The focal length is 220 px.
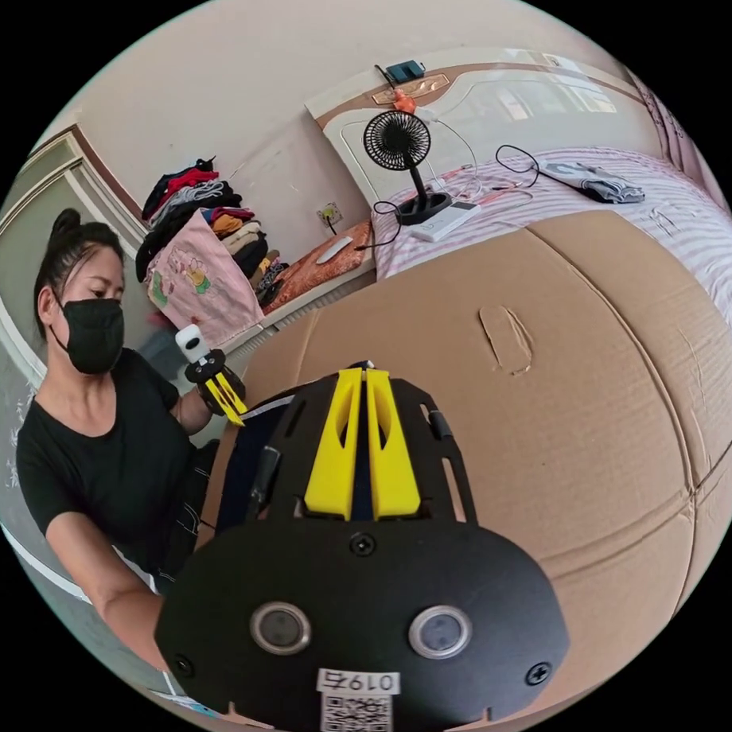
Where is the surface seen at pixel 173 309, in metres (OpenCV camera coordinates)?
(-1.509, -0.456, 1.344)

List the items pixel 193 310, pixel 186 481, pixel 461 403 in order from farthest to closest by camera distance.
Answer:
pixel 193 310, pixel 186 481, pixel 461 403

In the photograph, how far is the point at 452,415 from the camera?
0.256m

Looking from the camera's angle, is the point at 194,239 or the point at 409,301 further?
the point at 194,239

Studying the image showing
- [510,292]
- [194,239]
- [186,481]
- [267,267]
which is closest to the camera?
[510,292]

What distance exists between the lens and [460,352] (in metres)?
0.311

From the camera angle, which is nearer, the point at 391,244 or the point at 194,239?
the point at 391,244

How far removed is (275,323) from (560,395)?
50.03 inches

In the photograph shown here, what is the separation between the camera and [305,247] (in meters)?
1.837

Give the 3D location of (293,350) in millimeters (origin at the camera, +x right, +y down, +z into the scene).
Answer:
(-206, -45, 615)

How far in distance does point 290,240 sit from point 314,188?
1.731ft

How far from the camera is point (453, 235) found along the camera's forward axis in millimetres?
607

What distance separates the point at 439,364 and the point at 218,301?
1.496 m

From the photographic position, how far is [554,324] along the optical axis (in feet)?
0.810

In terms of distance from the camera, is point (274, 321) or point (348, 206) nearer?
point (274, 321)

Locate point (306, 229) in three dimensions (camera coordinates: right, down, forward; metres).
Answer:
(-0.512, -1.189, 1.719)

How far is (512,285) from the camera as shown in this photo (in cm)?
33.7

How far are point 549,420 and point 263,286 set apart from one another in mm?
1689

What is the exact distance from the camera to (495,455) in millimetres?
199

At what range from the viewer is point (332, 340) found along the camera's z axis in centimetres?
52.9

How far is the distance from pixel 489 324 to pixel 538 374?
0.117 metres

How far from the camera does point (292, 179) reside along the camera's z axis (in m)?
1.408

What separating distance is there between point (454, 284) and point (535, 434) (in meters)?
0.337
